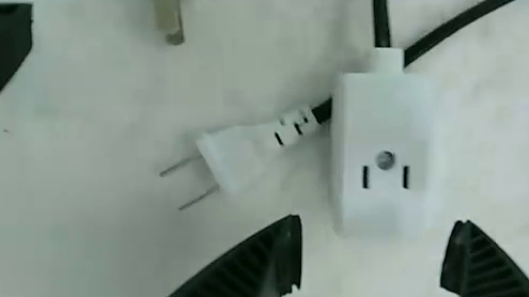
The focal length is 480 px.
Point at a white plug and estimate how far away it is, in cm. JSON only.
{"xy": [383, 107], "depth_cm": 14.1}
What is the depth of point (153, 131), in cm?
16.3
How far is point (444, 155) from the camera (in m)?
0.161
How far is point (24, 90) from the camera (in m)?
0.163
